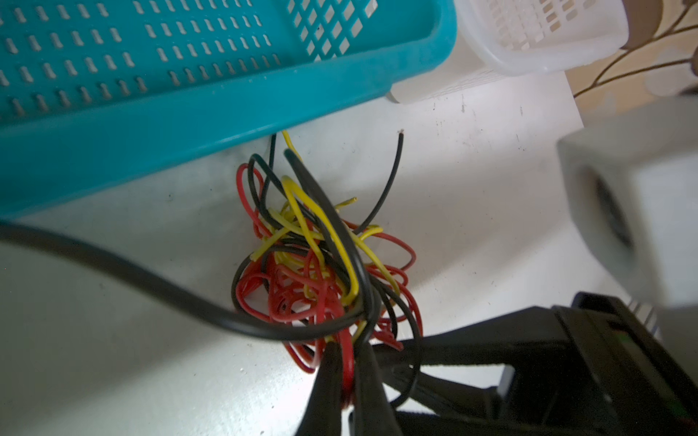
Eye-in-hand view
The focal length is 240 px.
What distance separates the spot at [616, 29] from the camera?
9.1 inches.
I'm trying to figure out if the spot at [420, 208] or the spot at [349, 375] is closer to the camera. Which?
The spot at [349, 375].
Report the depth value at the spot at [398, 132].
9.1 inches.
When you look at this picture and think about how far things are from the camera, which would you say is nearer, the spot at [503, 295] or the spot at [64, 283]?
The spot at [64, 283].
